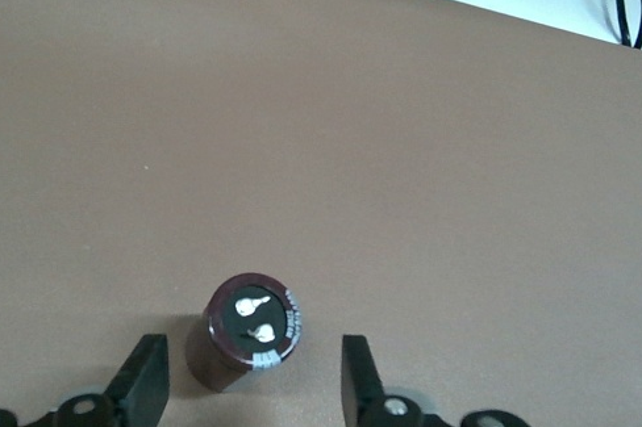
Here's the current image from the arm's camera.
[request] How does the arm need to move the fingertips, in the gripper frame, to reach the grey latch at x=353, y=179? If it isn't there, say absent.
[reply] absent
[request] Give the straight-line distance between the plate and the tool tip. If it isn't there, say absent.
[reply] absent
